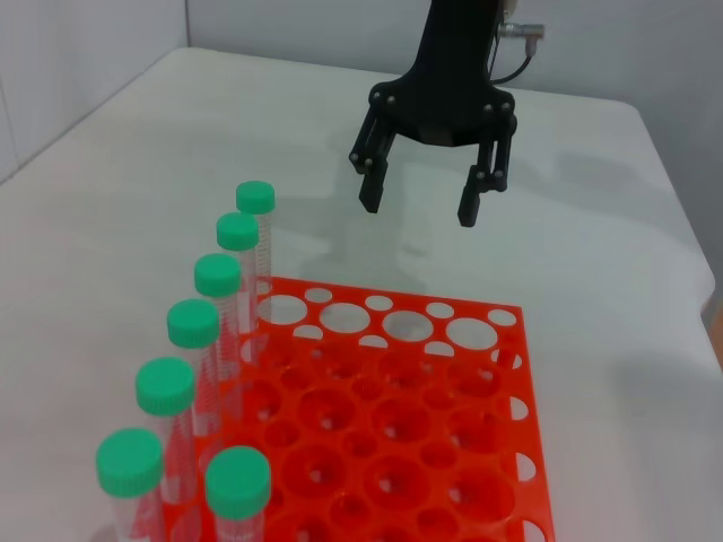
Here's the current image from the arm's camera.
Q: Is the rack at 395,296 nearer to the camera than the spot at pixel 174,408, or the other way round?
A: The spot at pixel 174,408.
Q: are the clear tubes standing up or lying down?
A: standing upright
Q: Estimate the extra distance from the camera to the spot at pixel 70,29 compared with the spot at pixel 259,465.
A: 41.4 centimetres.
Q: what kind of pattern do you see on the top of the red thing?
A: it has rows of round holes, with bigger and smaller ones mixed together.
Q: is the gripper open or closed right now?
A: it's open
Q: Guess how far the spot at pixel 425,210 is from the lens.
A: 60.0 centimetres.
